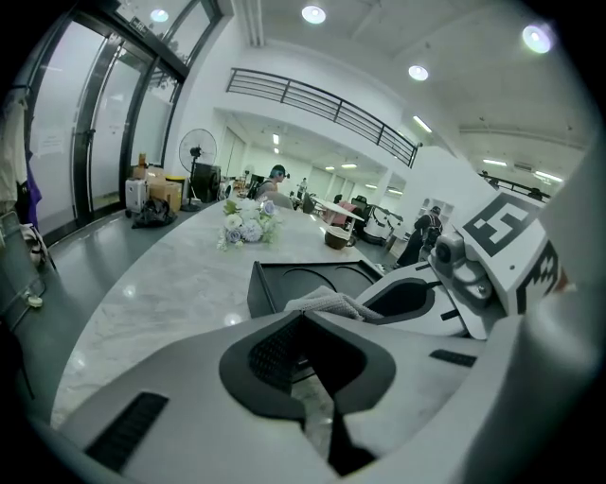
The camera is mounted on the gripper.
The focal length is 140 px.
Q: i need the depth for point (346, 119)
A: 2.95 m
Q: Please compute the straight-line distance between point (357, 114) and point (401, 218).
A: 3.03 m
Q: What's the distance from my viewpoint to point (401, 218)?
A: 3.40 m
